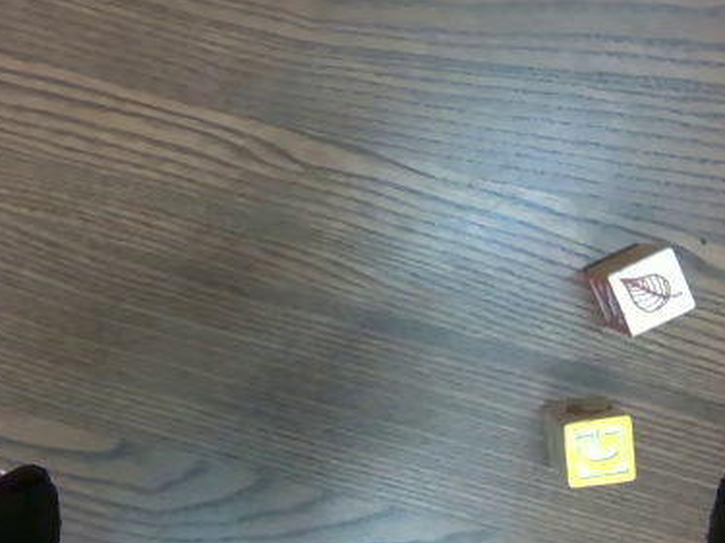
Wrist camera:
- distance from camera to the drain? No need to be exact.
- Not in the image.
- Work out how far the white leaf block is from the camera's viewpoint. No need to be exact.
- 26 cm.
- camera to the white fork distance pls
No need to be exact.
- White fork not visible.
- Point to the yellow block.
- x=598, y=449
- what depth is point x=285, y=458 at
No need to be exact.
- 30 cm.
- please estimate depth for point x=62, y=379
No need to be exact.
- 30 cm.
